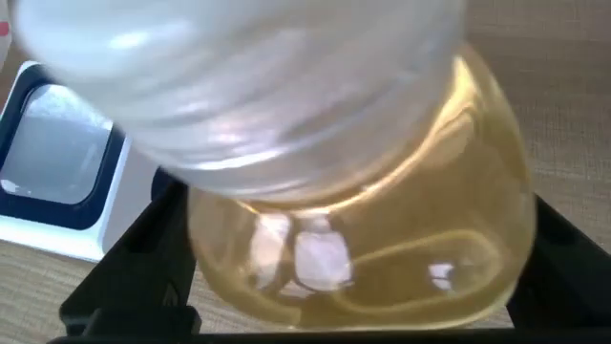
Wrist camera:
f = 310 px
Straight-line distance, the point at 540,32 to the point @ 48,162, in m? Roughly is fine. Answer: 0.37 m.
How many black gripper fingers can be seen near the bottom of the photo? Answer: There are two black gripper fingers.
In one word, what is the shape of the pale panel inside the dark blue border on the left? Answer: Rectangular
For this image, determine the depth of the point @ 48,162. In m, please. Roughly is fine. Answer: 0.18 m.
Give me the direct distance from the point at 97,175 to the point at 561,94. In m, please. Roughly is fine. Answer: 0.32 m.
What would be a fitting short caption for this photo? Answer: Close-up of a white-capped amber container
